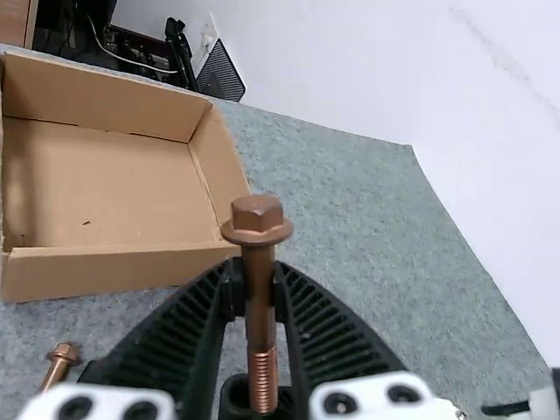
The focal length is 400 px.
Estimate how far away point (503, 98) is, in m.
0.640
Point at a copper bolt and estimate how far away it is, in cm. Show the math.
Pixel: (65, 356)
Opposite edges: (46, 357), (65, 375)
Size in the image = sqrt((65 - 46)^2 + (375 - 357)^2) = 26 px
True size: about 1.8 cm
Distance = focal length * true size / size in the image = 400 * 1.8 / 26 = 27.7 cm
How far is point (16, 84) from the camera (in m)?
0.359
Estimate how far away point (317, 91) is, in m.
0.968
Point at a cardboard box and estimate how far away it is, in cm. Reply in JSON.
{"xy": [123, 177], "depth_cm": 40.4}
